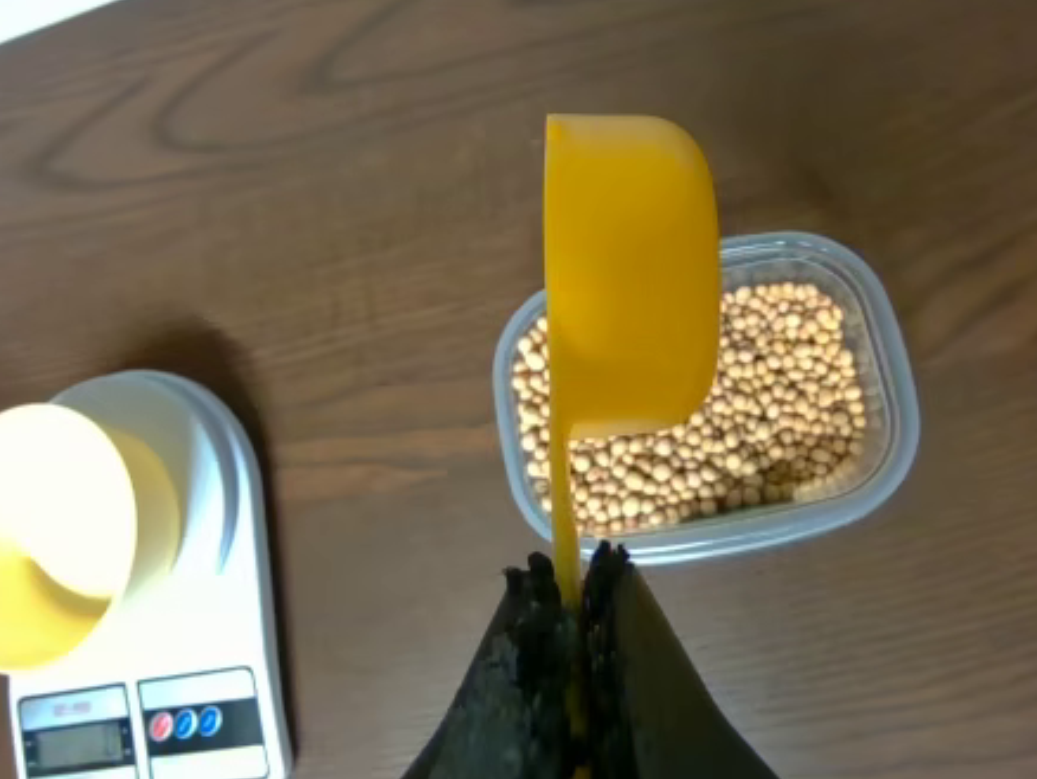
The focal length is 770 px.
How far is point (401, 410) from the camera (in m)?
0.406
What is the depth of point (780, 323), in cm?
33.1
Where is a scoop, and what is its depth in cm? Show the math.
Location: (633, 219)
Edges: (550, 361), (713, 361)
Apparent size = 713 - 550 = 163 px
Real size ≈ 2.3 cm
Distance = focal length × real size / apparent size = 770 × 2.3 / 163 = 10.9 cm
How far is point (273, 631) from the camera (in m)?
0.386
